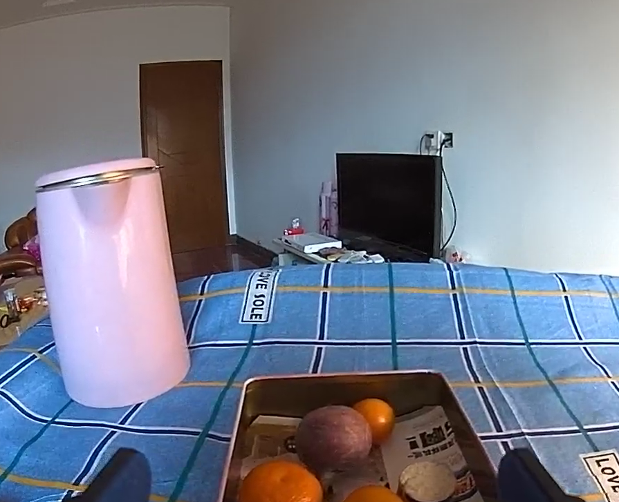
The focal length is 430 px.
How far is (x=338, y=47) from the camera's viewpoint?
2.459 m

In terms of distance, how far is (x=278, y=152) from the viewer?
3.437 meters

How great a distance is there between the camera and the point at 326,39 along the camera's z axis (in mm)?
2552

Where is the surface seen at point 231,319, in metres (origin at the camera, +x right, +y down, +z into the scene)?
(-0.091, 0.078, 0.479)

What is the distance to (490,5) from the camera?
1425 mm

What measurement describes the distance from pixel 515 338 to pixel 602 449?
191 mm

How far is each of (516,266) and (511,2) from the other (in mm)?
1090

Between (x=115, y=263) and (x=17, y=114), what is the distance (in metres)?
4.226

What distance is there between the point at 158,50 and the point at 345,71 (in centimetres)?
252.0

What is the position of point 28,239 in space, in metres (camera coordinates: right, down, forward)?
(-2.424, -0.217, 3.089)

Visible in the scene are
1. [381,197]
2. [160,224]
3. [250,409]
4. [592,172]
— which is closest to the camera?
[250,409]

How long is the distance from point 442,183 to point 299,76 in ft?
5.347

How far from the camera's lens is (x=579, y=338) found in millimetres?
422

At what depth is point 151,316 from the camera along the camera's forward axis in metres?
0.358

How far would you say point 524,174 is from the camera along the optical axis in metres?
1.457

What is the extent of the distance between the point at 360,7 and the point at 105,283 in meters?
2.420

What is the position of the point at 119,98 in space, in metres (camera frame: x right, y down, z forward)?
(-1.896, -1.623, 3.800)

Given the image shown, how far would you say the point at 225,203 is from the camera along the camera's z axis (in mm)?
4605

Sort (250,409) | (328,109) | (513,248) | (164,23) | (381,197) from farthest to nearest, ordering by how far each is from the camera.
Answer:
(164,23)
(328,109)
(381,197)
(513,248)
(250,409)

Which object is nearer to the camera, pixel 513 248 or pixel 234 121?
pixel 513 248

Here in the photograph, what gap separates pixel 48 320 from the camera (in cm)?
47.5

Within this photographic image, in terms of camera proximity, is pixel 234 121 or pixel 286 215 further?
pixel 234 121

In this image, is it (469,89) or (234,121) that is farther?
(234,121)
